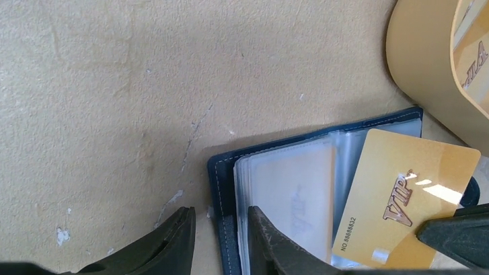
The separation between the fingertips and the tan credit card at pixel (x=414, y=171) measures 10.8 centimeters.
